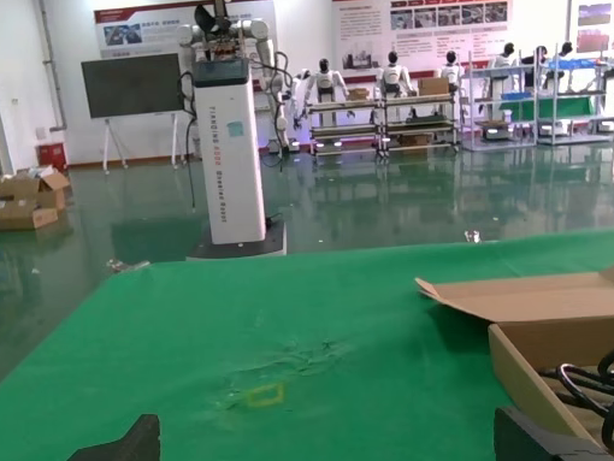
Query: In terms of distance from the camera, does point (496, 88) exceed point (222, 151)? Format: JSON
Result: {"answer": true}
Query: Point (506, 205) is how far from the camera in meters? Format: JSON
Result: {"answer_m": 3.78}
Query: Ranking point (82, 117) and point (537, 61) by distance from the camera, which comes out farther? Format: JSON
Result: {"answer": "point (82, 117)"}
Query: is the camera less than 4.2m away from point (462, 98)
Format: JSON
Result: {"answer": false}
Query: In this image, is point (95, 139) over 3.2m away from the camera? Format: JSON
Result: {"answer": true}
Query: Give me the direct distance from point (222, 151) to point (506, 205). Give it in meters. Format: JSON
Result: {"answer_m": 2.34}
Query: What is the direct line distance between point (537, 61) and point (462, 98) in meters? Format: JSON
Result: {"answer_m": 0.95}
